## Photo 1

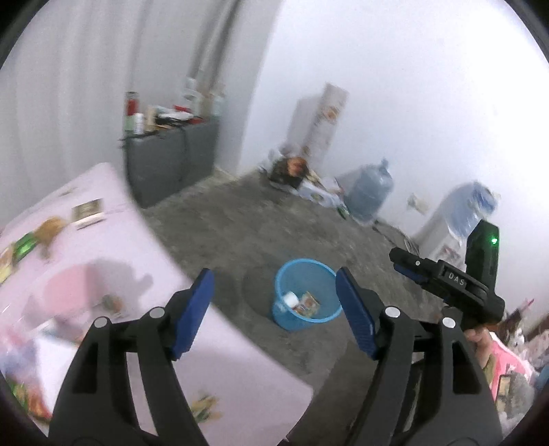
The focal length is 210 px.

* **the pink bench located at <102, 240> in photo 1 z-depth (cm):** 29.3
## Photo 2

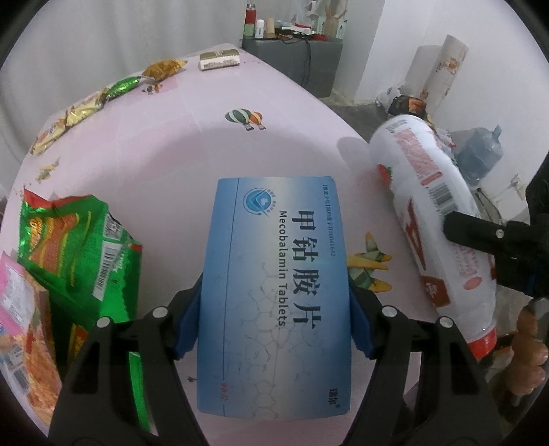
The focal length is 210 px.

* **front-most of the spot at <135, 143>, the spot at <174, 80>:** spot at <135, 143>
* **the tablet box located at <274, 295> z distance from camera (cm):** 9.1
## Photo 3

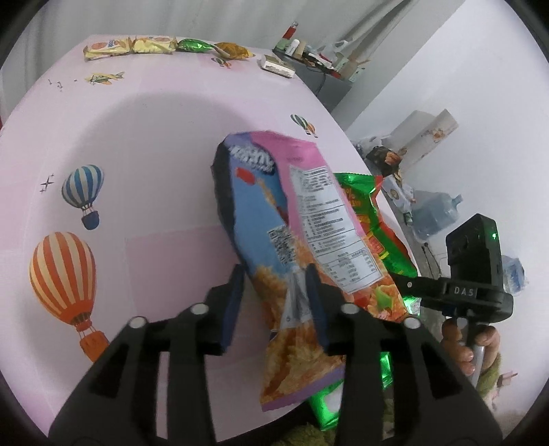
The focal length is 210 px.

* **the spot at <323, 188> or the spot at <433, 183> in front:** spot at <323, 188>
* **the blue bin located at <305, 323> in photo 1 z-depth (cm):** 59.9
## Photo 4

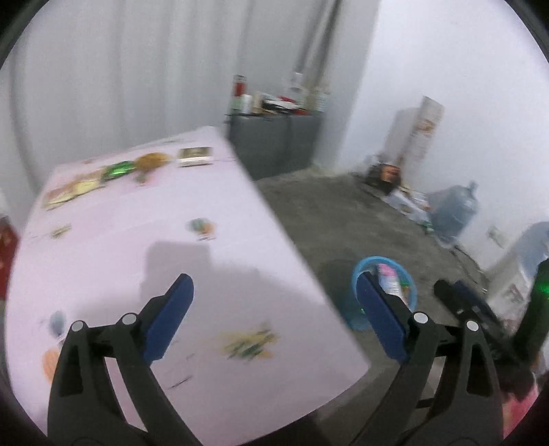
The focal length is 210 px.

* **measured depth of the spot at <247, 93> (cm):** 107.7
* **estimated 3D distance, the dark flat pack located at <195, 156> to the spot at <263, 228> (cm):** 24.0
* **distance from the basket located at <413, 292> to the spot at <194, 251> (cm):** 67.6
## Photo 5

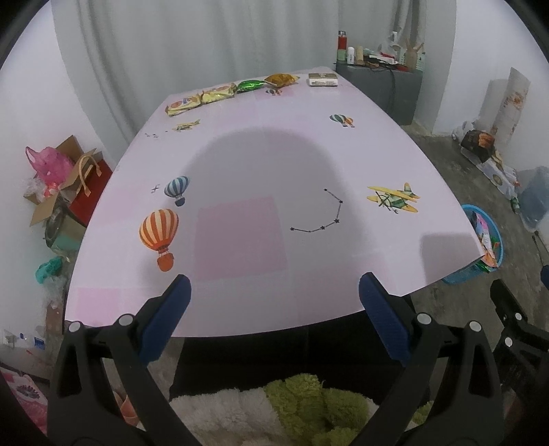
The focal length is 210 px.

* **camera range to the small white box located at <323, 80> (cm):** 43.6
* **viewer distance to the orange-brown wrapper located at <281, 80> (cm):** 43.7
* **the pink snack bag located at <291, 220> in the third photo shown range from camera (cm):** 12.5
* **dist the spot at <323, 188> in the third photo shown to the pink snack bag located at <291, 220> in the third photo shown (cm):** 3.3
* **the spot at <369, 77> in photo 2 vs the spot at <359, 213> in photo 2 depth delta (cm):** 85.3
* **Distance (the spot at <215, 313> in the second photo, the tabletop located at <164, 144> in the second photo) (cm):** 18.2
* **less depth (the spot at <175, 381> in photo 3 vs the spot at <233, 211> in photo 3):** spot at <175, 381> in photo 3
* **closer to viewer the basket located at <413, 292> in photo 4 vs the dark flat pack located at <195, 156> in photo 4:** dark flat pack
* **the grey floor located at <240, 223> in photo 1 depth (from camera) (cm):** 110.7
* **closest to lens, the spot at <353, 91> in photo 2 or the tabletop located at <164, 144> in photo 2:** tabletop located at <164, 144> in photo 2
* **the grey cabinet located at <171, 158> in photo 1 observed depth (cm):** 94.8
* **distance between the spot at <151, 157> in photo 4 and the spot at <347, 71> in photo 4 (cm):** 120.5
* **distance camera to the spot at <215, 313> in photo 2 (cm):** 8.7
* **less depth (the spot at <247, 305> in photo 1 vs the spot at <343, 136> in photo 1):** spot at <247, 305> in photo 1
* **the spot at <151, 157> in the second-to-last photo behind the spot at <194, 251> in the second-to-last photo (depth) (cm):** 11.5
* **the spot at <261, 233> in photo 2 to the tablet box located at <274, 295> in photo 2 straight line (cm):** 3.2
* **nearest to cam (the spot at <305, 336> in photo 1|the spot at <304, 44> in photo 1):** spot at <305, 336> in photo 1
